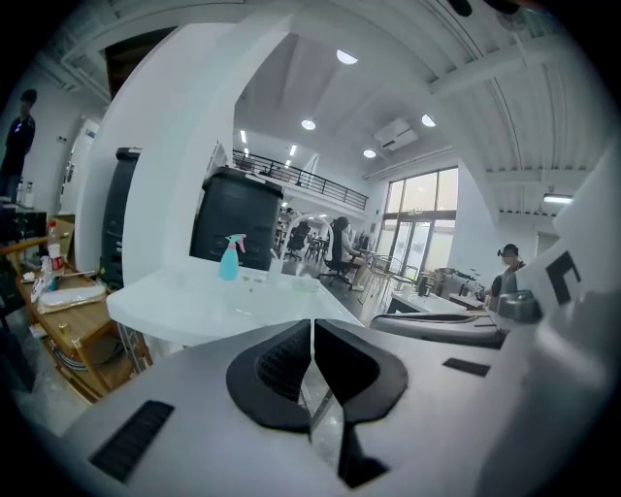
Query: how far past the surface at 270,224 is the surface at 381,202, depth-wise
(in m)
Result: 5.18 m
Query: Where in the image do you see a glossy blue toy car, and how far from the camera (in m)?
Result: not in this picture
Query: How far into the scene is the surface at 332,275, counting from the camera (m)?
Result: 2.65 m
